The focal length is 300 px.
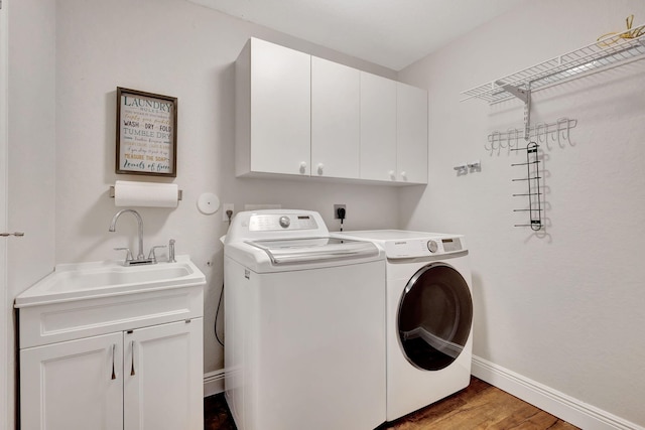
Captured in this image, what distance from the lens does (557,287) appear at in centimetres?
167

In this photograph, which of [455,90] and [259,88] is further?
[455,90]

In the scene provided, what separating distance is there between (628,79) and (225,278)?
2327 mm

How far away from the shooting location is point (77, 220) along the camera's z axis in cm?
154

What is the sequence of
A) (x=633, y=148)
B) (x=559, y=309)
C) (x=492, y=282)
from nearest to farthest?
1. (x=633, y=148)
2. (x=559, y=309)
3. (x=492, y=282)

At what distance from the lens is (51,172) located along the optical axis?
144 centimetres

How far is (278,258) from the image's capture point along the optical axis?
1242 millimetres

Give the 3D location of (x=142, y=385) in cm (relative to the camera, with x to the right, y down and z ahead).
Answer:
(-75, 71, 124)

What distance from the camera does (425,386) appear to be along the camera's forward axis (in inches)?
65.6

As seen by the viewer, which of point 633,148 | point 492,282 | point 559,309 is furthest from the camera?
point 492,282

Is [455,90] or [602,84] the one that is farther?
[455,90]

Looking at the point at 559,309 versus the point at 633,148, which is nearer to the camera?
the point at 633,148

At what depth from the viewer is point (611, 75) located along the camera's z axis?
147cm

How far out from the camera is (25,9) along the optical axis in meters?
1.15

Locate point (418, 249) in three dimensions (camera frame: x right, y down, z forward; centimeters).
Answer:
(54, 19, 166)

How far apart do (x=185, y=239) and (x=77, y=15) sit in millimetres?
1292

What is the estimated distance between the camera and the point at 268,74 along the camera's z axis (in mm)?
1711

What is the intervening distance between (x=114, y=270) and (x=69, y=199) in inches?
16.9

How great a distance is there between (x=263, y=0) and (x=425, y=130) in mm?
1477

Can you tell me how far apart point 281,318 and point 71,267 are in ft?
3.78

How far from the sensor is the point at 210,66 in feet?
6.16

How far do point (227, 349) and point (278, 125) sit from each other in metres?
1.35

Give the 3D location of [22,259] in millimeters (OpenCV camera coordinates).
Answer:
(-1143, 169, 1132)
